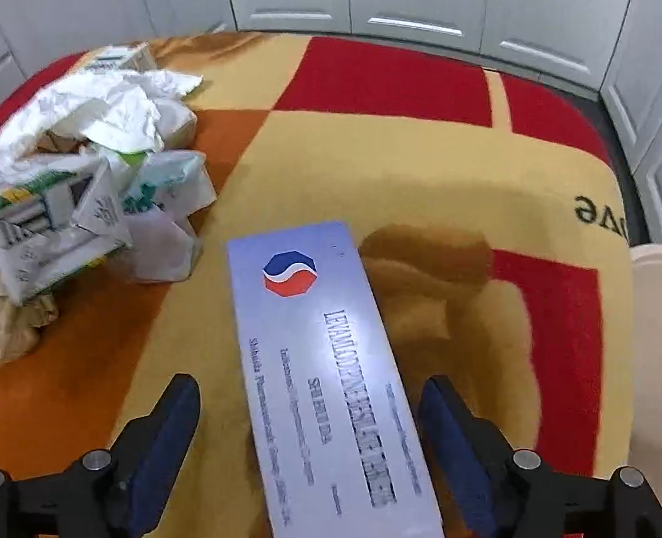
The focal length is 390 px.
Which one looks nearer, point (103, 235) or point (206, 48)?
point (103, 235)

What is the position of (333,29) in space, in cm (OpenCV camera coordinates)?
(2.1, -86.1, 121.5)

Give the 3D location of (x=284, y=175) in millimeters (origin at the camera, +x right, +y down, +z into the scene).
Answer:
(-22, -44, 181)

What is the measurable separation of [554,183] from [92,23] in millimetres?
998

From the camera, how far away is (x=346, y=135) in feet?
0.64

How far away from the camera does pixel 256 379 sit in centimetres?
10.7

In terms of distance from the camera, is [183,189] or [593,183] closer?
[183,189]

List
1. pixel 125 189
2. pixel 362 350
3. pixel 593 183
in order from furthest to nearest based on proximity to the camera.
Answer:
pixel 593 183
pixel 125 189
pixel 362 350

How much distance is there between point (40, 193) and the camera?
9.5 cm

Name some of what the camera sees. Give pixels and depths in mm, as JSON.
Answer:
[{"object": "tablet box", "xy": [336, 396], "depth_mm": 104}]

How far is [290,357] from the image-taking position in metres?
0.11

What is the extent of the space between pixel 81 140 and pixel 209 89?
99 mm

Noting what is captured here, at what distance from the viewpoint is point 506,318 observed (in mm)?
137

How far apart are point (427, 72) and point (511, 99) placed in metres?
0.06

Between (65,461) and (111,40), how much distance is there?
3.341ft

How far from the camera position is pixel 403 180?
17.6 cm

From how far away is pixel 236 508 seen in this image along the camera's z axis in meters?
0.10

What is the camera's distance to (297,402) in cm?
10.3
